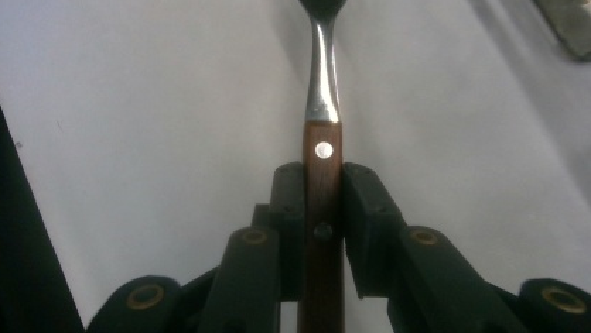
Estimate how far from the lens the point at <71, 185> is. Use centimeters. approx. 13.8 centimeters
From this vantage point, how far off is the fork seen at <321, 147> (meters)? approx. 0.090 meters
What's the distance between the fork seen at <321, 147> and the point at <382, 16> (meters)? approx. 0.092 meters
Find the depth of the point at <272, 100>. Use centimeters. approx. 14.1 centimeters
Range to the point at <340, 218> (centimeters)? approx. 8.9 centimeters
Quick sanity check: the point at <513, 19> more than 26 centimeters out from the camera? no
